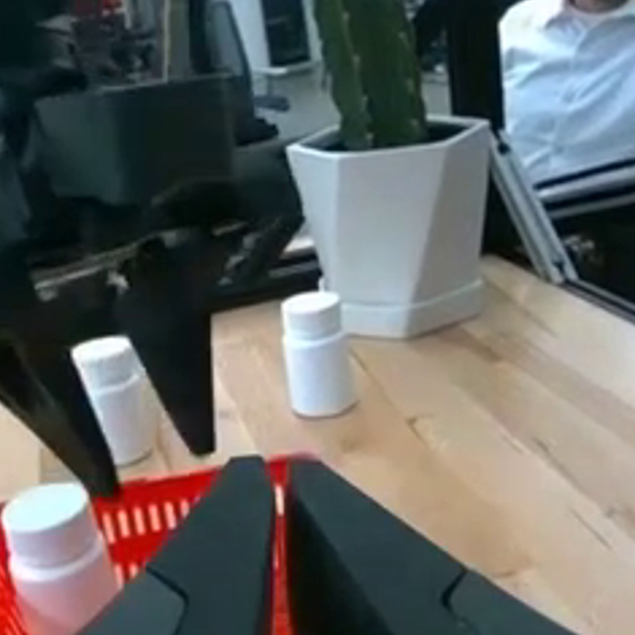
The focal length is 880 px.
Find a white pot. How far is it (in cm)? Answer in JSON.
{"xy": [395, 201], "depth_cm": 59.4}
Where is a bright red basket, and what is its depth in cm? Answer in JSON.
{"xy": [139, 525], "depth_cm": 37.7}
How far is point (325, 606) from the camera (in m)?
0.081
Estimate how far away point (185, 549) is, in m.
0.078
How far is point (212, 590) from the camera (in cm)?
7.0
